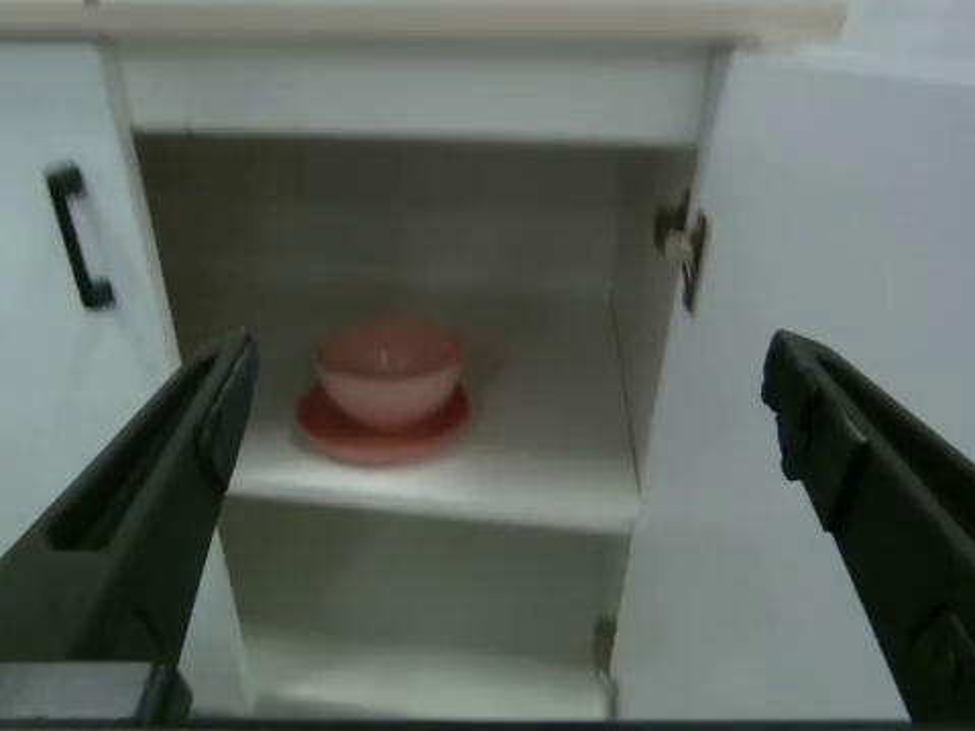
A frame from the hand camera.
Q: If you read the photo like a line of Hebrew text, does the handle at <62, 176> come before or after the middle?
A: after
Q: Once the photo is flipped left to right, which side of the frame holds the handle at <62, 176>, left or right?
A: right
